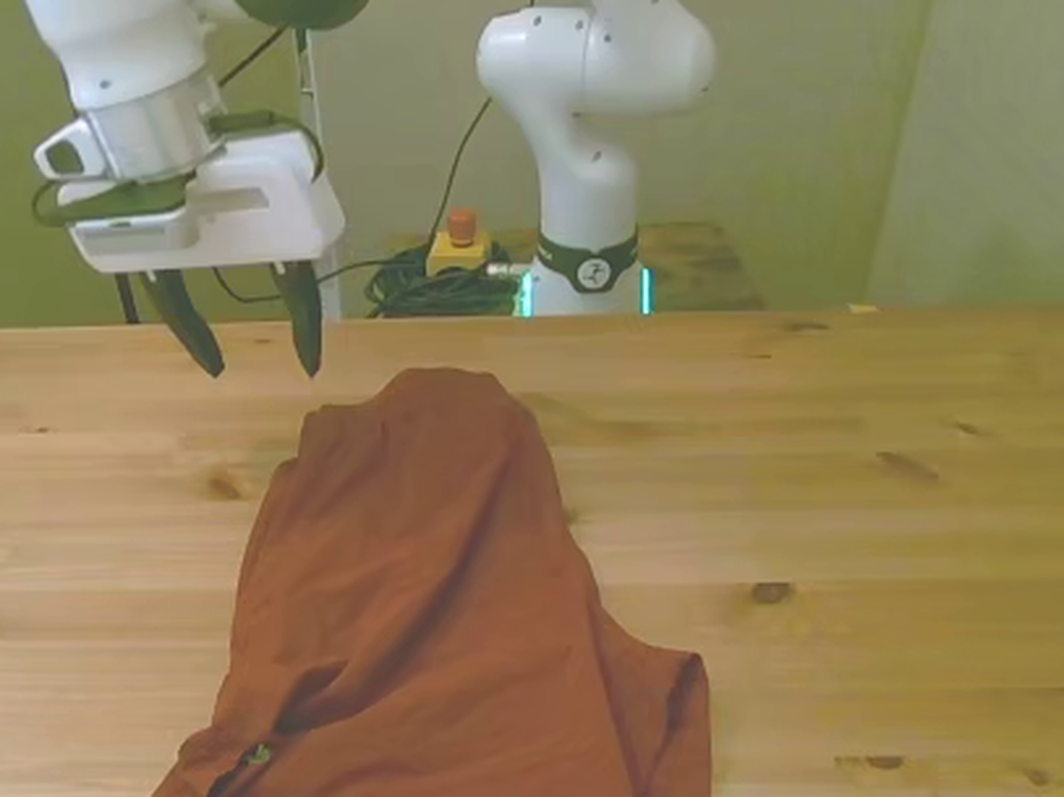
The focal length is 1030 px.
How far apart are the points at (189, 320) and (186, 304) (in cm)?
1.2
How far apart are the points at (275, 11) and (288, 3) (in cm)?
0.9
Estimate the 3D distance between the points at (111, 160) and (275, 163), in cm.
10.3
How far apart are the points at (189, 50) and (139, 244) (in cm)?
14.3
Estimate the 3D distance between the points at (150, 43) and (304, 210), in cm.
13.1
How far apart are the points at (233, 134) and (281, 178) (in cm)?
4.2
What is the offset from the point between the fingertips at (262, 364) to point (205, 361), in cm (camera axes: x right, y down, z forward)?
-4.4, -0.2, 0.3
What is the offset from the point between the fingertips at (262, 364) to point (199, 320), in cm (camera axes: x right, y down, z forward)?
-4.6, -3.3, -0.5
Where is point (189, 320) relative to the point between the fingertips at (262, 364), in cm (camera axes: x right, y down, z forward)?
-5.1, -3.2, -1.6
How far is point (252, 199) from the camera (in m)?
0.66
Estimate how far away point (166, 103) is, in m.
0.62
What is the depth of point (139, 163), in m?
0.63
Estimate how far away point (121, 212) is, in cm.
70.1
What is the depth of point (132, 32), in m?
0.59
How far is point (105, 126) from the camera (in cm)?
62.1
